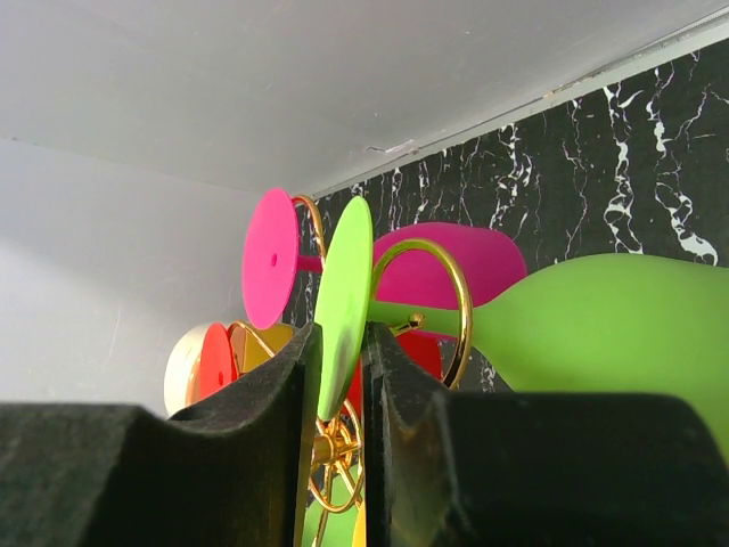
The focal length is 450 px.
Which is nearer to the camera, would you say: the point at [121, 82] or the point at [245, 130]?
the point at [121, 82]
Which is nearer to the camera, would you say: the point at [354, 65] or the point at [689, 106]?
the point at [689, 106]
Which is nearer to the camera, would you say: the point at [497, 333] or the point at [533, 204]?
the point at [497, 333]
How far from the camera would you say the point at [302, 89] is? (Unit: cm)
57.9 centimetres
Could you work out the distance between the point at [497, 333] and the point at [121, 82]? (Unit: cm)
63.3 centimetres
